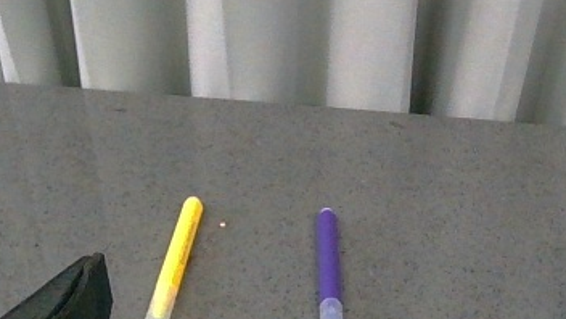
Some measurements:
[INFO] end effector approach offset of the purple pen seen at (330, 279): 25.9cm
